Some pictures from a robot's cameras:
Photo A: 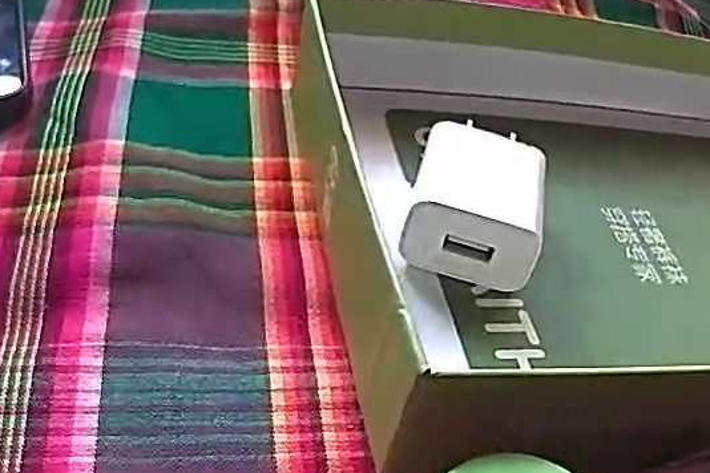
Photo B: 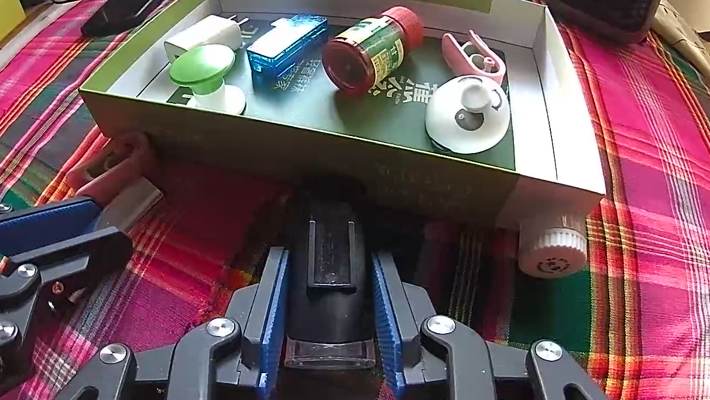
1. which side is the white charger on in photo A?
Right.
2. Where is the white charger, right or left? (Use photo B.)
Left.
